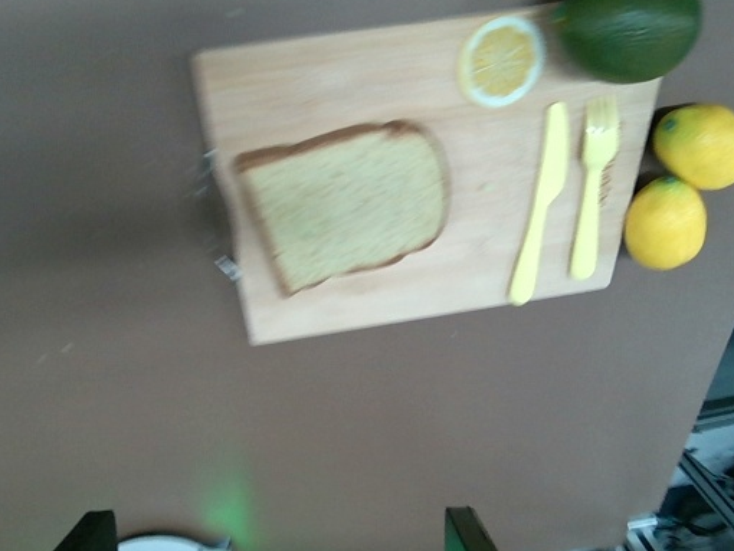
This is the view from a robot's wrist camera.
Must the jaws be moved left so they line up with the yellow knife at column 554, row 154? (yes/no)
no

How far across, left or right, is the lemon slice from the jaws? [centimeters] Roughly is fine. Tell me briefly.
Close to 14 cm right.

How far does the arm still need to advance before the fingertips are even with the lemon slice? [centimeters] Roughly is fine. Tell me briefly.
24 cm along the approach axis.

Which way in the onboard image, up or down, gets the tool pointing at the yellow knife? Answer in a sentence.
Go up.

